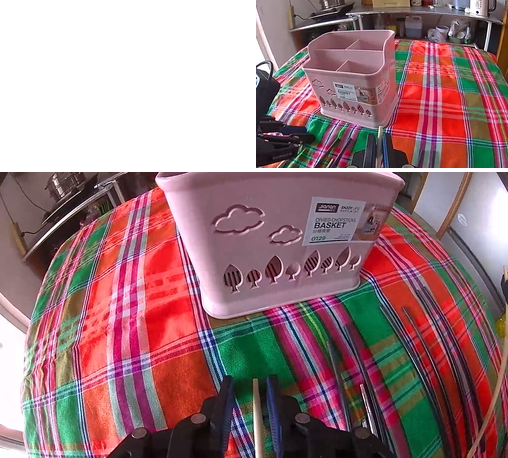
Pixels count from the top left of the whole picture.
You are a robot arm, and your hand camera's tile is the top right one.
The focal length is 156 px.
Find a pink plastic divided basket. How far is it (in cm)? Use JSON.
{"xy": [353, 84], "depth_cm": 21.9}
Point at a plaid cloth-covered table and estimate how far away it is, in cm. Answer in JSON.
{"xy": [467, 112], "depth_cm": 26.3}
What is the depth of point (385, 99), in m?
0.25
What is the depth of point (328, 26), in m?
1.30
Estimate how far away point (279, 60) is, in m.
1.23
